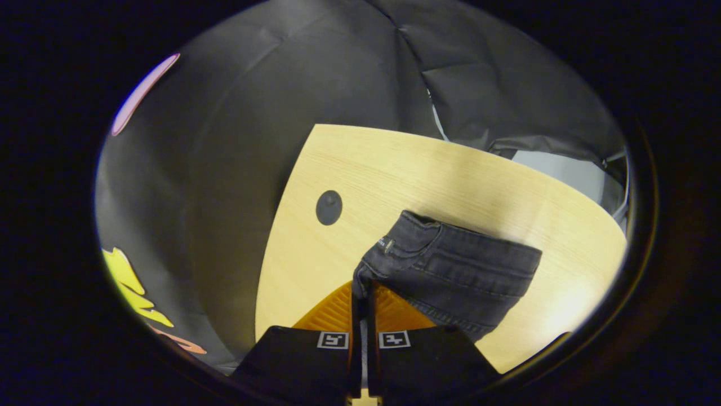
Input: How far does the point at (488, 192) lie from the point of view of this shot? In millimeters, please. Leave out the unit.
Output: 153
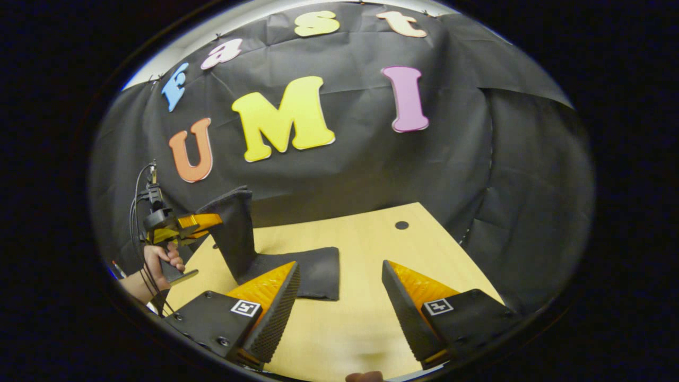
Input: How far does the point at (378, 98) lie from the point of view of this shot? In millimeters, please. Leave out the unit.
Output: 504
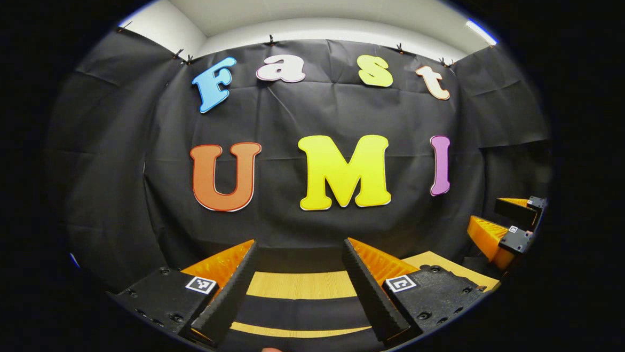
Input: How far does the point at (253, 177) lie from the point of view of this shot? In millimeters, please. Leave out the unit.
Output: 701
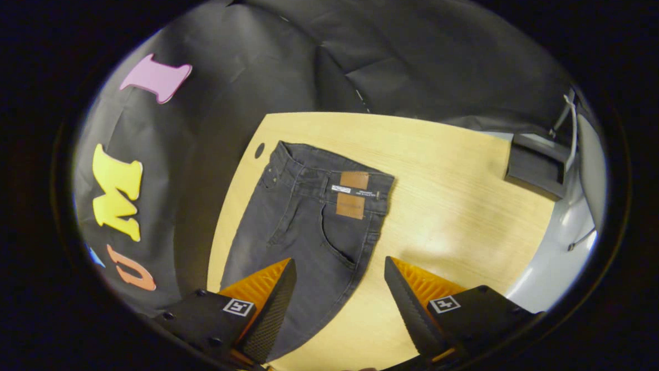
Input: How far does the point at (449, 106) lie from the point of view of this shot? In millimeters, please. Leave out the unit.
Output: 677
